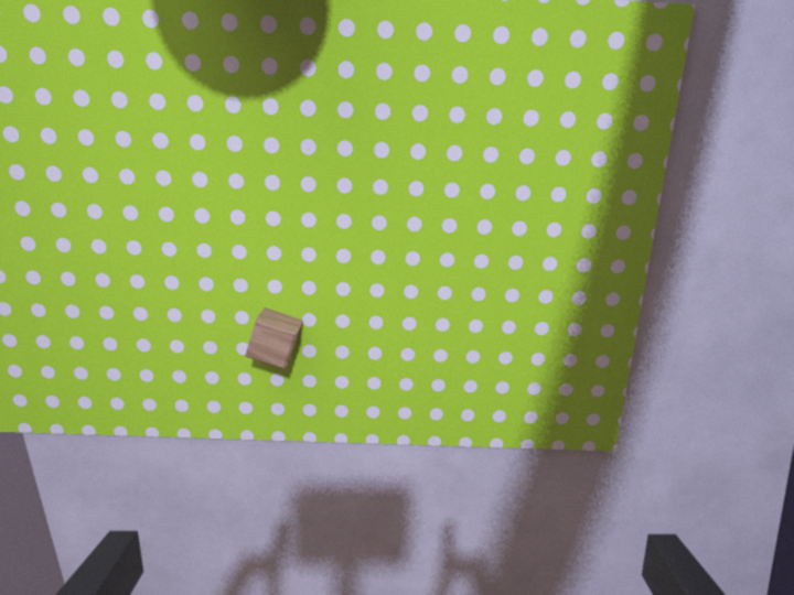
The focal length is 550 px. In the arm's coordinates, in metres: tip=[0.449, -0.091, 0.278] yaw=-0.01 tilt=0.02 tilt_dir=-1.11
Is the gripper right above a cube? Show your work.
Cube: at (274, 337)
Where the gripper would land: (392, 264)
Gap right in the picture ≈ -0.069 m
Gap up in the picture ≈ -0.038 m
Picture right, in the arm's axes = (cos(yaw), sin(yaw)) = (cos(-0.01), sin(-0.01)) = (1.000, -0.010)
Picture up, in the arm's axes = (-sin(yaw), cos(yaw)) = (0.010, 1.000)
Move = gap right × picture right + gap up × picture up = -0.069 × (1.000, -0.010) + (-0.038) × (0.010, 1.000) = (-0.069, -0.037) m
New position = tip + move = (0.449, -0.091) + (-0.069, -0.037) = (0.380, -0.128) m
Distance to move = √((-0.069)² + (-0.037)²) = 0.078 m
Lined up (within 0.02 m)? 0.078 ≥ 0.02, so no
